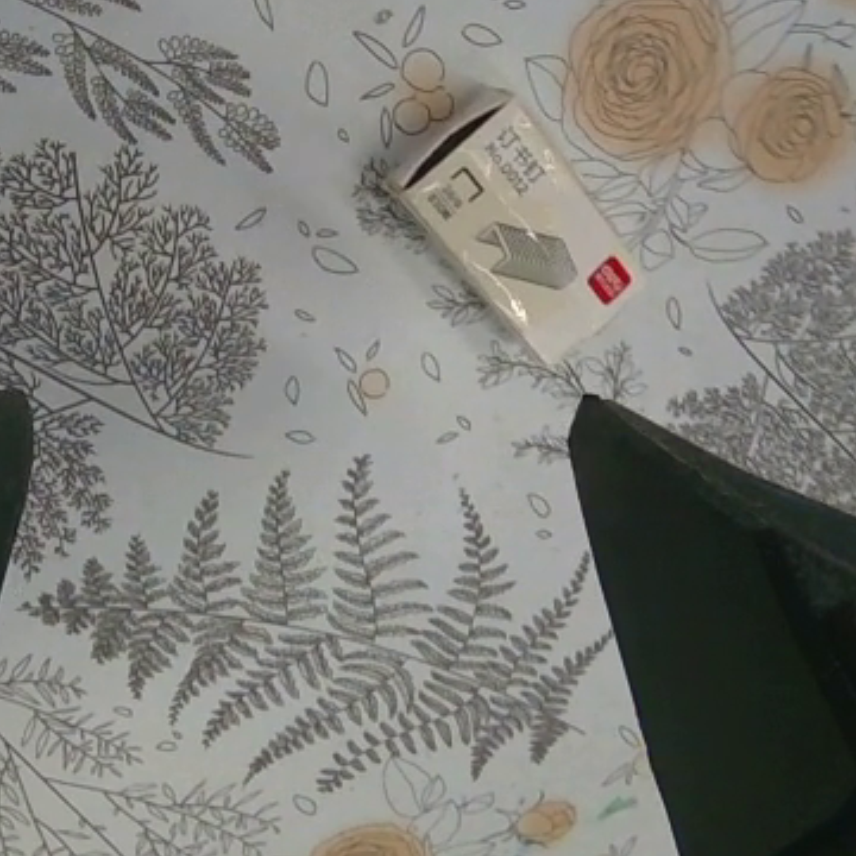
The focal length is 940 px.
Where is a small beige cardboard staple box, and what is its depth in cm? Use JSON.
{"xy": [488, 186], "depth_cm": 18.9}
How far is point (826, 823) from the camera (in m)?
0.079
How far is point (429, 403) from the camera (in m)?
0.224
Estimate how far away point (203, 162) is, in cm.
19.5
